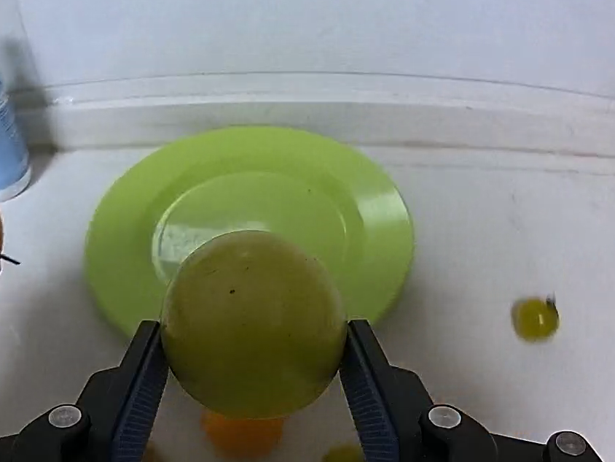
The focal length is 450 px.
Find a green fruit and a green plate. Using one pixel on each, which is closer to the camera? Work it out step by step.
Green fruit: at (253, 314), depth ≈ 9.5 cm
Green plate: at (302, 186), depth ≈ 33.9 cm
Depths: 9.5 < 33.9
Answer: green fruit
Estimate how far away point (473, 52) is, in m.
0.330
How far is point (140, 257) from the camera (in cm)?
29.1
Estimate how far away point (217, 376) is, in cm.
9.7
